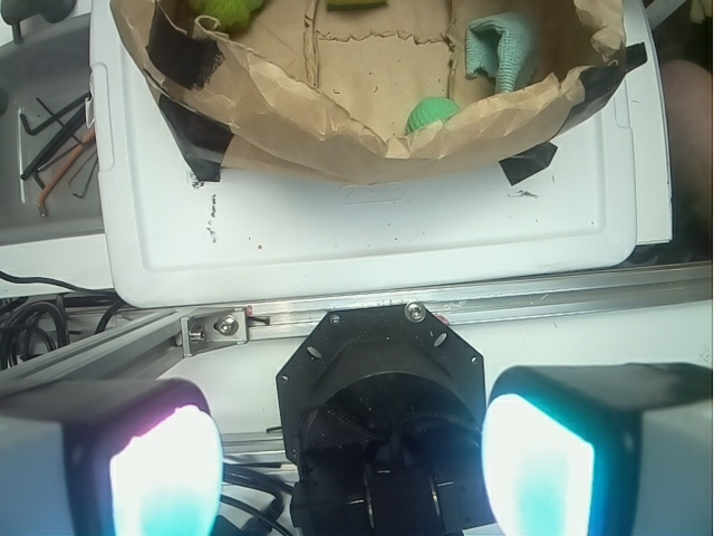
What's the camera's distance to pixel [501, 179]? 279 millimeters
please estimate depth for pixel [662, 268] 278 millimeters
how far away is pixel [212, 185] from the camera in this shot 285 millimeters
